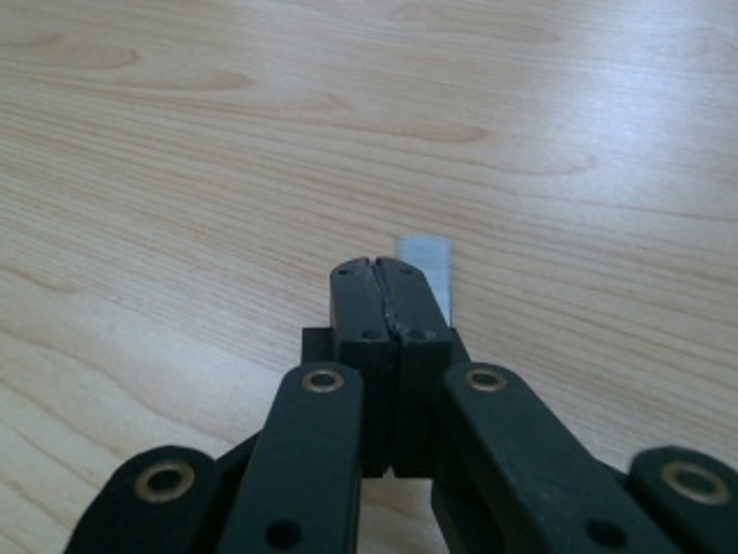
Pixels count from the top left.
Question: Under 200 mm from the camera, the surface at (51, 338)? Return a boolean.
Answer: True

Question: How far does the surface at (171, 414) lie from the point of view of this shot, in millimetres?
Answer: The camera is 112 mm from the surface at (171, 414).

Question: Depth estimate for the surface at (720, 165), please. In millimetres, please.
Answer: 149 mm or so.

